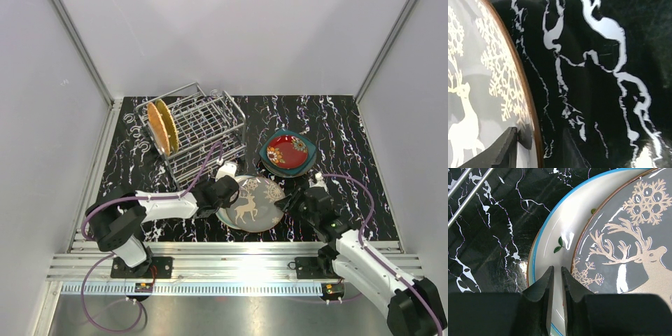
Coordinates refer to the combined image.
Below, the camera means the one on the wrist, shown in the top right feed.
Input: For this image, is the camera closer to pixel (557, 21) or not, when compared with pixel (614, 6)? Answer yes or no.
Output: No.
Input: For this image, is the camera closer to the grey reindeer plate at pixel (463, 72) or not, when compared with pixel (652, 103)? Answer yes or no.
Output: No.
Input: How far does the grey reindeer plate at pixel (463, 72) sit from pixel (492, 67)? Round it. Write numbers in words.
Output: Two inches.
